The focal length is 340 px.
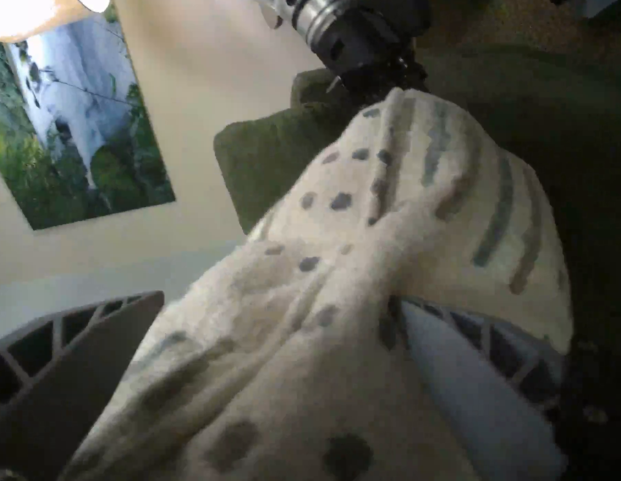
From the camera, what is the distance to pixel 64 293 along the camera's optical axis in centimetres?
161.3

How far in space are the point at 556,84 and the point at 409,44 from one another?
21.3 cm

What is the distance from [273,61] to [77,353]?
59.63 inches

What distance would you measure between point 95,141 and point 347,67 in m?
1.48

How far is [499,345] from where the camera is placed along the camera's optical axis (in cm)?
8.2

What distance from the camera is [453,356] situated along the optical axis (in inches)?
3.37

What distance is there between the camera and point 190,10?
114.9 cm

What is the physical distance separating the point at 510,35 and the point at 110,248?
195.8 centimetres

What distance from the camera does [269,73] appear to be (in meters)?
1.38

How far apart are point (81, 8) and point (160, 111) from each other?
72.1 centimetres

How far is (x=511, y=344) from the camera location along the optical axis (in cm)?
7.9

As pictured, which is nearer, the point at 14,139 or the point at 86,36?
the point at 86,36

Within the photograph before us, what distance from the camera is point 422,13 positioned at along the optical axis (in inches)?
10.46

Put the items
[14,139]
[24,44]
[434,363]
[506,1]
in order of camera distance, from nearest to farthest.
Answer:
[434,363]
[506,1]
[24,44]
[14,139]

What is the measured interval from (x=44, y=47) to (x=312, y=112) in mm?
1334

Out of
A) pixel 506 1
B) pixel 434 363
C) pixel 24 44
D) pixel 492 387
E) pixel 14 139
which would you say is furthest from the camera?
pixel 14 139

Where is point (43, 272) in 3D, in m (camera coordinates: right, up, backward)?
(-1.539, -0.218, -1.690)

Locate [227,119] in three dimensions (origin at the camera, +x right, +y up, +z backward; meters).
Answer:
(-0.370, 0.553, -1.456)

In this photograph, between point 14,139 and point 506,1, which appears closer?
point 506,1

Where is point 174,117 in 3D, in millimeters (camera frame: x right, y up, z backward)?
(-602, 546, -1388)

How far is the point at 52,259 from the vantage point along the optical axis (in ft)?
5.43

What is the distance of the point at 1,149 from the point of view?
1229 millimetres

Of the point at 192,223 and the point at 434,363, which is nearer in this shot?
the point at 434,363
